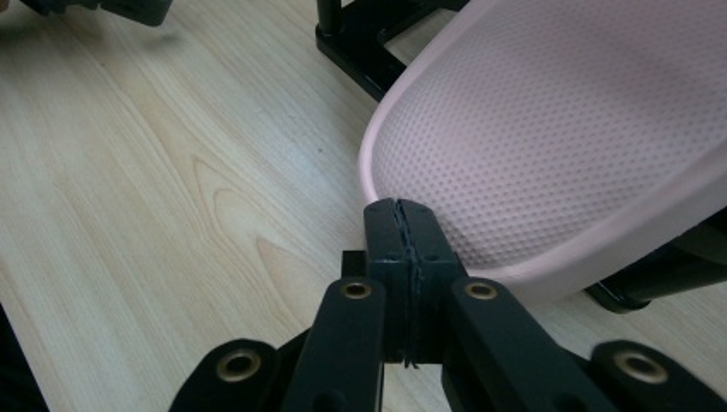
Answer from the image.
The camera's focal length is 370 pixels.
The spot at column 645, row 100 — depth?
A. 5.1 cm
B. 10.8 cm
B. 10.8 cm
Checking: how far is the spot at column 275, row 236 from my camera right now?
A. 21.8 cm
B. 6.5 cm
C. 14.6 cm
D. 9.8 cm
A. 21.8 cm
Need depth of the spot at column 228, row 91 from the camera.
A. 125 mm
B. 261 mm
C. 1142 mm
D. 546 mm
B. 261 mm
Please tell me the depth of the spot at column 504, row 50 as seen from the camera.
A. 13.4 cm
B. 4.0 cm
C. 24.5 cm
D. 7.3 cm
A. 13.4 cm
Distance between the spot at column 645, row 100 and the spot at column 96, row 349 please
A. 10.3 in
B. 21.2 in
A. 10.3 in
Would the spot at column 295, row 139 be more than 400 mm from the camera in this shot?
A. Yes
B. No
B. No
